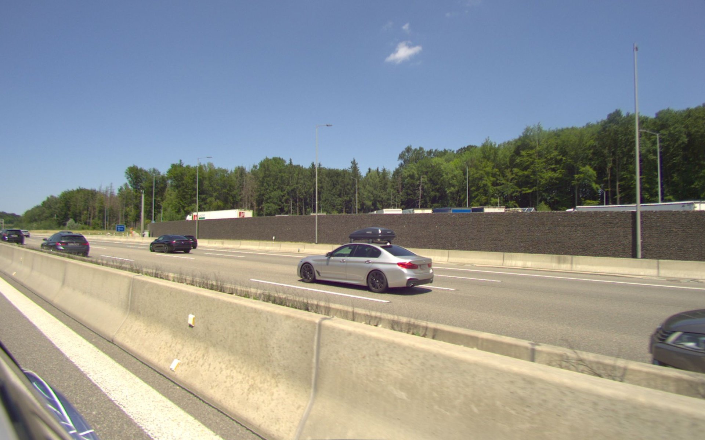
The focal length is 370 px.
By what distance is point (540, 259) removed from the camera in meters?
20.4

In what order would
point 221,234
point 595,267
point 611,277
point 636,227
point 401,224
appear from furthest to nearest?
point 221,234
point 401,224
point 636,227
point 595,267
point 611,277

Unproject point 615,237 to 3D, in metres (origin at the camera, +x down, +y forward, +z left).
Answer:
(1.04, 21.23, -15.58)

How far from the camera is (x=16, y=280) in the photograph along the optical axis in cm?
957

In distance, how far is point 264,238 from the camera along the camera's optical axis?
43578mm

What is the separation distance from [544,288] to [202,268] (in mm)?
14462

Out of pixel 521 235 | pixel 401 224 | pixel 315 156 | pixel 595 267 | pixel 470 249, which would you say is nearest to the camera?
pixel 595 267

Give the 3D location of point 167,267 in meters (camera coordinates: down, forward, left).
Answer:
(2.32, 17.72, 8.71)

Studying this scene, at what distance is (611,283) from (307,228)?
28.2 m

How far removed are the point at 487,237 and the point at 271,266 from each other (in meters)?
15.5

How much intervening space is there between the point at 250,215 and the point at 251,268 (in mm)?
38026

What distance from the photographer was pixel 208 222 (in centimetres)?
5258

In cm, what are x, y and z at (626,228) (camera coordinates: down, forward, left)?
(54, 2089, -1592)

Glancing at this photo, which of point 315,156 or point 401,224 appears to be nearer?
point 401,224

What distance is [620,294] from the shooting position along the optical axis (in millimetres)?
11378

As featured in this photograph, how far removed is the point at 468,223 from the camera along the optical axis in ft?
88.9

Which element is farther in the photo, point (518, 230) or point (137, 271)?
point (518, 230)

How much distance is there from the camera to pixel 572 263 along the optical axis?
63.5 feet

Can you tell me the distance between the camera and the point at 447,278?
9116 millimetres

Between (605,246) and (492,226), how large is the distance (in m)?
6.66

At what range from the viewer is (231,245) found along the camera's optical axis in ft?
135

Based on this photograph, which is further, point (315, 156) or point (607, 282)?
point (315, 156)

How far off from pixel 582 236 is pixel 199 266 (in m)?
22.2
